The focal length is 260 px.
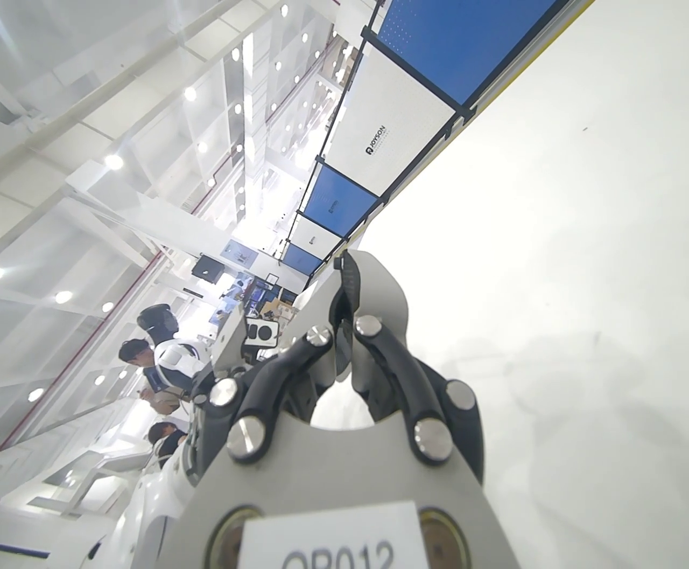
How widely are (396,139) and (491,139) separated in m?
2.453

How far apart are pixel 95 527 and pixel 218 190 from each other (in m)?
7.726

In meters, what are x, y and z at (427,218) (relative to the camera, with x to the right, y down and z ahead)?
(0.126, -0.085, 0.382)

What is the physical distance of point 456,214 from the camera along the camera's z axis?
1.020 feet

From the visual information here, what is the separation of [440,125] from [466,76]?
395mm

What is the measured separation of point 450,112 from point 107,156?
19.183 feet

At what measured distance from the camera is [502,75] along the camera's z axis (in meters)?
1.821

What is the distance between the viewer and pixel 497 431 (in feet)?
0.483

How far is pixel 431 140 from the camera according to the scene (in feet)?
7.732

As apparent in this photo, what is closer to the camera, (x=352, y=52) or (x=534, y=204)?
(x=534, y=204)

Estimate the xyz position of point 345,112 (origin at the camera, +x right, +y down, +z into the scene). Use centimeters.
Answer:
(-2.0, -157.3, 237.3)

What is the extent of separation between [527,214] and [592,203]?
0.047 m

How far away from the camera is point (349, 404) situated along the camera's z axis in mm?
321

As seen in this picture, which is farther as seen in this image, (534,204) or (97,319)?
(97,319)

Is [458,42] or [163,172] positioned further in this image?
[163,172]

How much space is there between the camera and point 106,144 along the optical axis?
4.301 metres

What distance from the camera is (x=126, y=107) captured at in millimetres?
4478

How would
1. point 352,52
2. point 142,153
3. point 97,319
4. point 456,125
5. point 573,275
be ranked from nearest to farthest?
point 573,275, point 456,125, point 142,153, point 97,319, point 352,52

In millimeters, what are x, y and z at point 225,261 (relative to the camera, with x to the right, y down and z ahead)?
(-2581, -242, 5100)

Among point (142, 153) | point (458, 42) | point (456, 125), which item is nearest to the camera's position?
point (458, 42)

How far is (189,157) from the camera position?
615.6 centimetres

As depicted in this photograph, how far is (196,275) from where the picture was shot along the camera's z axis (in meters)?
5.177

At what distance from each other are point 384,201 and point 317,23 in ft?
24.813
